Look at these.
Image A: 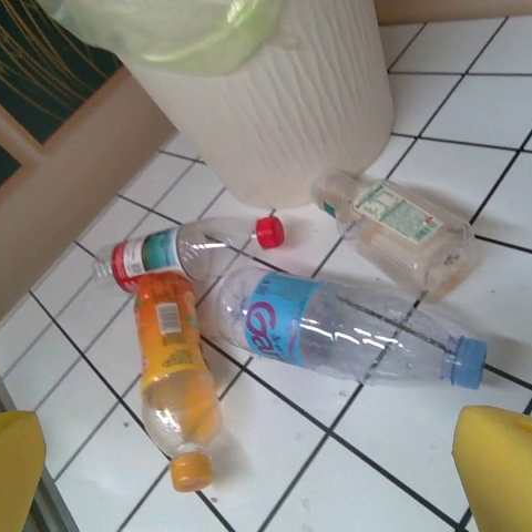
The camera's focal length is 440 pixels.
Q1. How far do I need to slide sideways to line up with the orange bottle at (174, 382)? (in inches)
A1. left 2.1 inches

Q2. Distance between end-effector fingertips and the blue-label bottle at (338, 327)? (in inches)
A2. 8.8 inches

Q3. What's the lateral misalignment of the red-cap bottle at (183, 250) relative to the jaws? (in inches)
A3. left 2.3 inches

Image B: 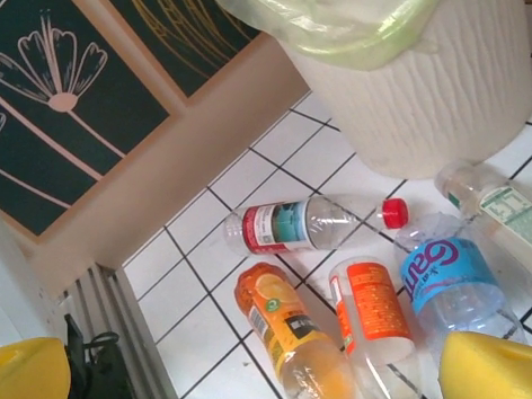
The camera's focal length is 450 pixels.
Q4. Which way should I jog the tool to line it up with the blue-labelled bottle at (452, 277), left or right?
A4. right

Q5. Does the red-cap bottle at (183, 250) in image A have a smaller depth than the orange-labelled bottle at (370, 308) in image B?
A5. no

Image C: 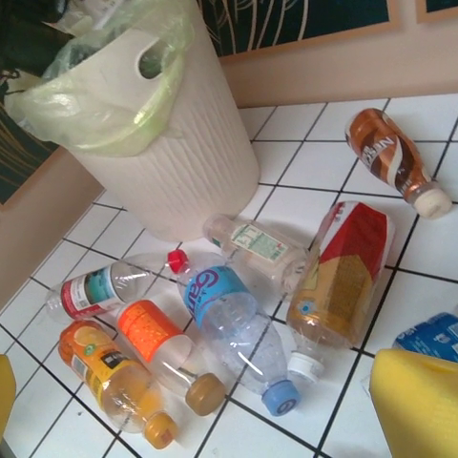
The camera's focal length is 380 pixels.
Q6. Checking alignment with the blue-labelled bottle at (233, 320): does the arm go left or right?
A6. right

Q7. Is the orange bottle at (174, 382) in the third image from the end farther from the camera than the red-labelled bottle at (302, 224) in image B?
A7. no

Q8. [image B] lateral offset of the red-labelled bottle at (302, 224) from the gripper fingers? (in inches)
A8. right 2.5 inches

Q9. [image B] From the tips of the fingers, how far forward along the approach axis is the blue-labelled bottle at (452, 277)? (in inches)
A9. 8.5 inches

